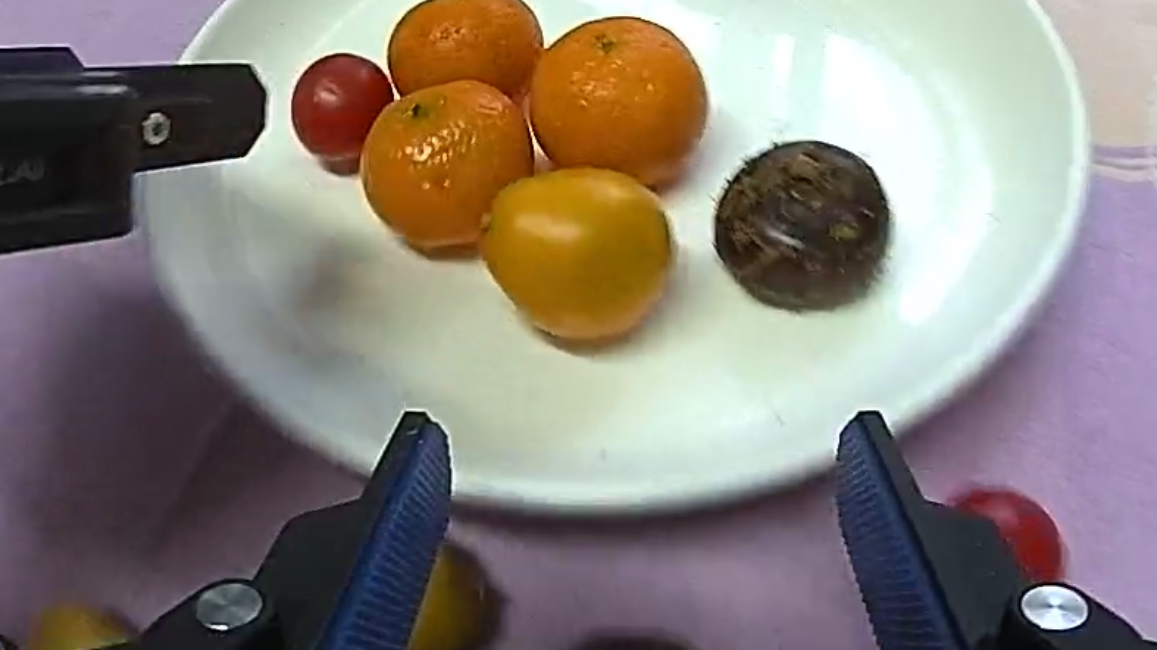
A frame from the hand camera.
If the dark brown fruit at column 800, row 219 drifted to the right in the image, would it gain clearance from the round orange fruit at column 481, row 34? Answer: yes
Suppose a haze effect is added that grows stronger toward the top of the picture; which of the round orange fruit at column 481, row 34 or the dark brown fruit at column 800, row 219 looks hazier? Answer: the round orange fruit
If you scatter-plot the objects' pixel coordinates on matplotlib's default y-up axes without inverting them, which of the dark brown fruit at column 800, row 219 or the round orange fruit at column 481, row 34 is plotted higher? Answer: the dark brown fruit
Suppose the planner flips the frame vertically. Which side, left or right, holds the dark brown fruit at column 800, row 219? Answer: right
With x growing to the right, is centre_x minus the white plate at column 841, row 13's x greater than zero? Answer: no
